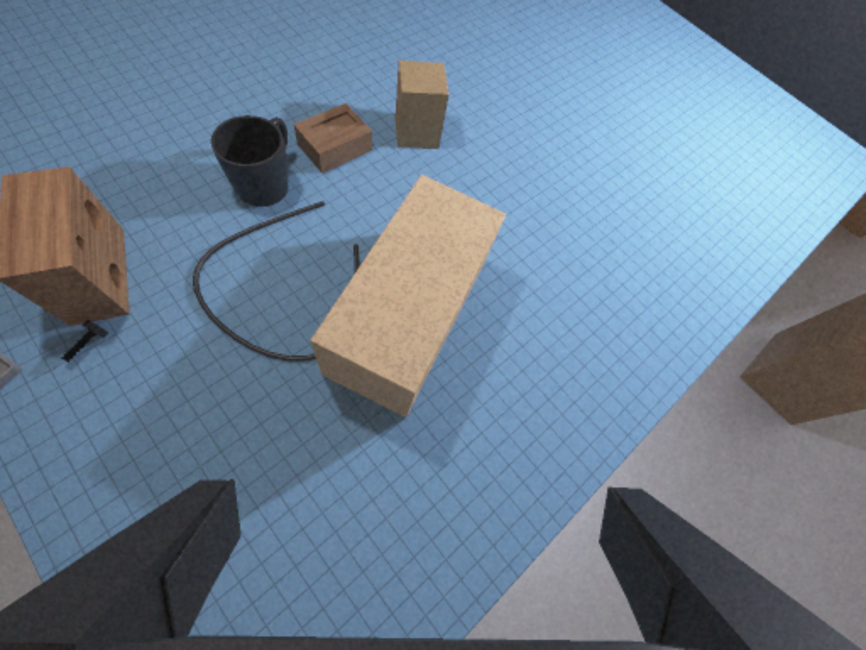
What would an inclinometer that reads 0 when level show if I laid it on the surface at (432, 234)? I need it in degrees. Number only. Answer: 0
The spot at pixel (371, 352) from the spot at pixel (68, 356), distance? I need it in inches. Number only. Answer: 12.8
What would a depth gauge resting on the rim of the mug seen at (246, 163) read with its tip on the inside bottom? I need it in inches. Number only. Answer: 3.1
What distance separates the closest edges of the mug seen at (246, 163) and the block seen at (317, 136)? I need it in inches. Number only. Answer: 0.6
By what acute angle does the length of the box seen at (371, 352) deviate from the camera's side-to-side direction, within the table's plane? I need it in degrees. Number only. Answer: 65
